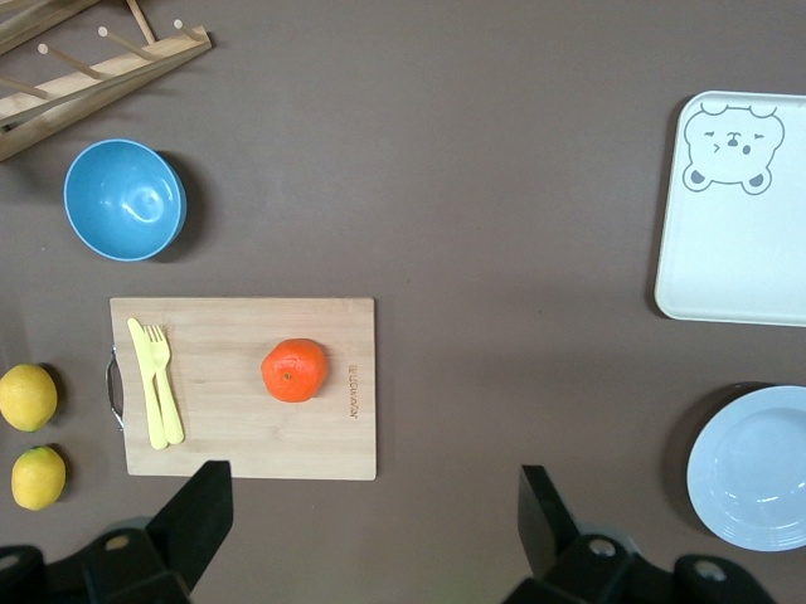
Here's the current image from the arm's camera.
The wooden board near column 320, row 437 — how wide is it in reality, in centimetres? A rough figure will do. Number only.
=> 32
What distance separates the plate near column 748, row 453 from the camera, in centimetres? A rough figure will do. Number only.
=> 62
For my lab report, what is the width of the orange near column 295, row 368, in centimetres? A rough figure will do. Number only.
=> 8
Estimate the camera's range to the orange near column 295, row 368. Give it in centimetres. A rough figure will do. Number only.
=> 55
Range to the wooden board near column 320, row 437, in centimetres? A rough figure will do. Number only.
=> 63
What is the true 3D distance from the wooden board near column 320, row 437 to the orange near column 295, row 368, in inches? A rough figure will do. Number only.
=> 5
